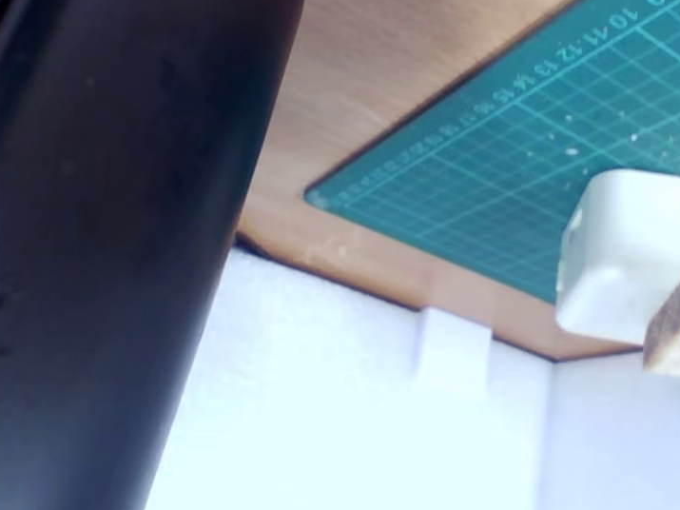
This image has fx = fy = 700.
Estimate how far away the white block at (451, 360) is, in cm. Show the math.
Physical size ≈ 7.4 cm
Edges: (448, 392), (456, 316)
Apparent size = √((456 - 448)² + (392 - 316)²) = 76 px
Distance = focal length · physical size / apparent size = 700 · 7.4 / 76 = 68.2 cm
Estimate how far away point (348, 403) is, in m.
0.623
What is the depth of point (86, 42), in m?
0.159
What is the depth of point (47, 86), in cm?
15.1
